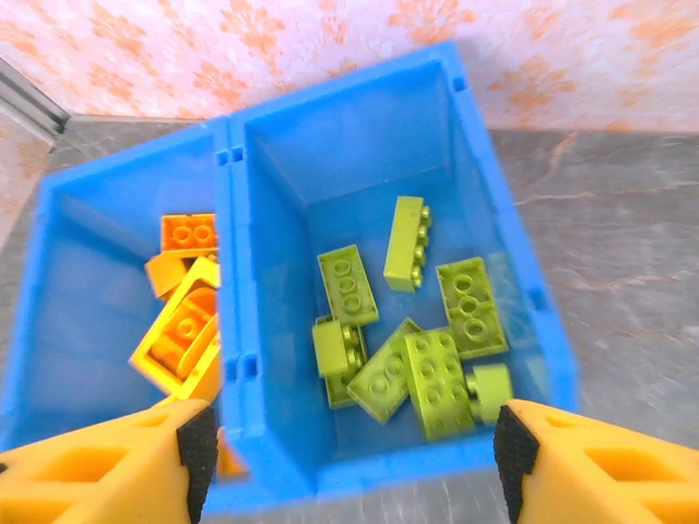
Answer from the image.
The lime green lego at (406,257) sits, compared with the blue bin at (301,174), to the right in the photo.
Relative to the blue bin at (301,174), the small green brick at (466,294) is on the right in the image.
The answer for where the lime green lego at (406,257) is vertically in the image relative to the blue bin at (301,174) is down.
